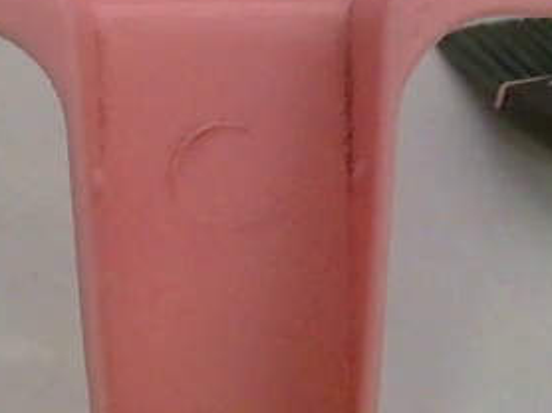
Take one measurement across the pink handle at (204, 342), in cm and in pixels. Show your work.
Real span: about 2.4 cm
Opposite edges: (90, 342), (376, 342)
Span in pixels = 376 - 90 = 286 px
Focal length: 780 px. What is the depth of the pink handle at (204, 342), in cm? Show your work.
Depth = focal length * real span / span in pixels = 780 * 2.4 / 286 = 6.5 cm
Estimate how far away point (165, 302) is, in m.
0.07
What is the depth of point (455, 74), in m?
0.33
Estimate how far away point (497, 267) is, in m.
0.29
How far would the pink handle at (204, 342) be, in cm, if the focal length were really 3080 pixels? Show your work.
Depth = focal length * real span / span in pixels = 3080 * 2.4 / 286 = 25.8 cm
